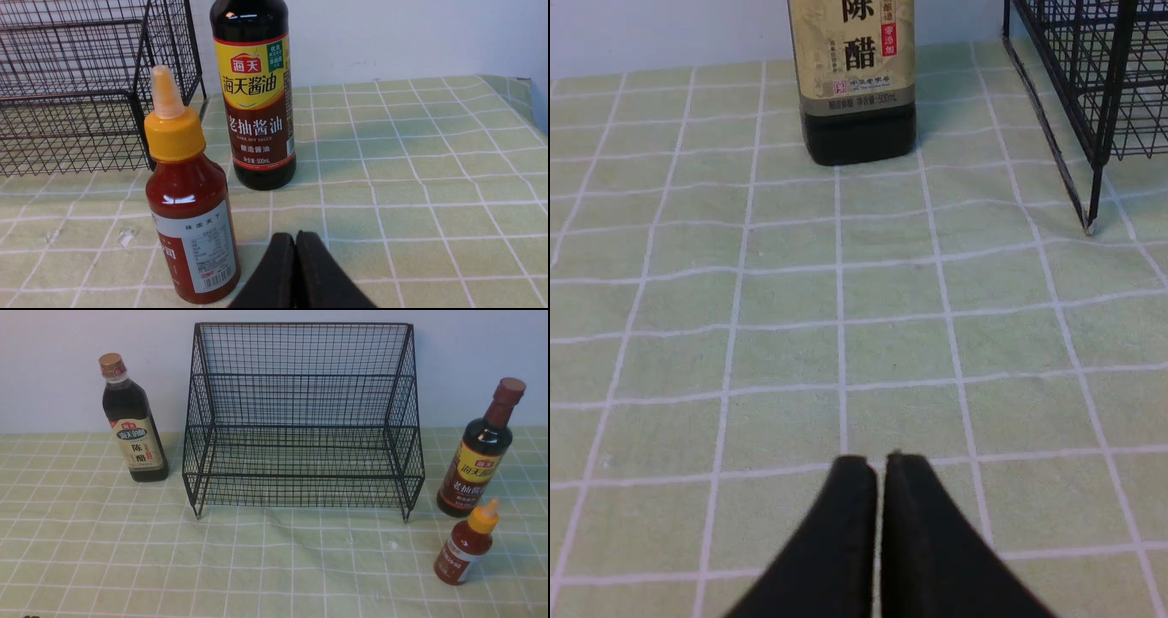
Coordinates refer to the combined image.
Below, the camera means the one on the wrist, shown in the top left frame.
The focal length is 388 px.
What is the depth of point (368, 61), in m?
0.57
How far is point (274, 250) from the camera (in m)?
0.10
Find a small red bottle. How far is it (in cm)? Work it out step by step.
Position in the image: (191, 213)
Edge pixels: (145, 190), (226, 178)
Size in the image = sqrt((226 - 145)^2 + (190 - 178)^2) = 82 px
Physical size ≈ 5.0 cm
Depth = focal length * physical size / size in the image = 388 * 5.0 / 82 = 23.7 cm
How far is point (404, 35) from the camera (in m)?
0.55
